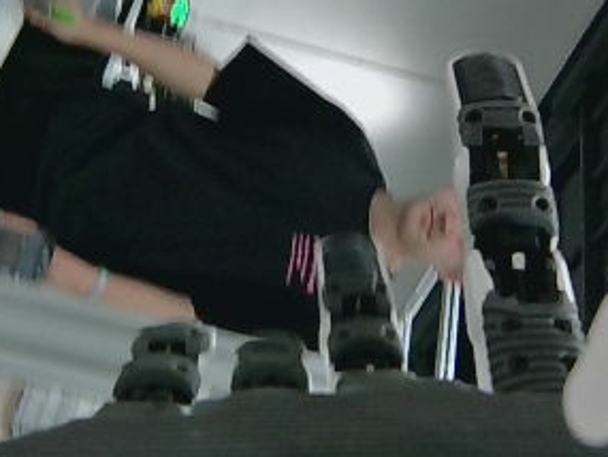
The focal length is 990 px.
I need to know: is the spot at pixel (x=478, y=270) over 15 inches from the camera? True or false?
False
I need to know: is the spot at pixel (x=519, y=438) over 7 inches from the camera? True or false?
False
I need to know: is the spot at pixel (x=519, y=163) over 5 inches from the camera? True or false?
True
